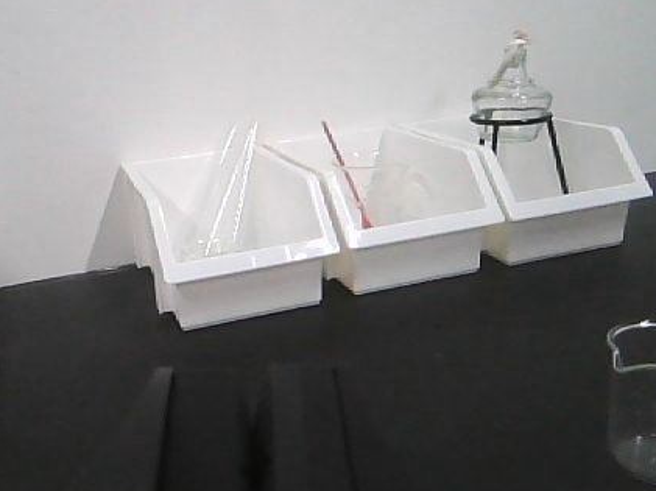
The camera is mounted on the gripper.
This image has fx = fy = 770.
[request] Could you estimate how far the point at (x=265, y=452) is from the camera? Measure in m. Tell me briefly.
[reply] Seen from the camera, the point at (x=265, y=452) lies at a depth of 0.093 m.
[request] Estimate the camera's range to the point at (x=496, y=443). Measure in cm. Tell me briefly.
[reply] The range from the camera to the point at (x=496, y=443) is 47.1 cm.
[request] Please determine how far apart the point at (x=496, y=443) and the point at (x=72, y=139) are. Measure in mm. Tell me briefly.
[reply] The distance separating the point at (x=496, y=443) and the point at (x=72, y=139) is roughly 515 mm.
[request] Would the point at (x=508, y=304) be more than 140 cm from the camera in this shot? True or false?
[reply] False
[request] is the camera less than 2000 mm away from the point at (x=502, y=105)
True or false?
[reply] True
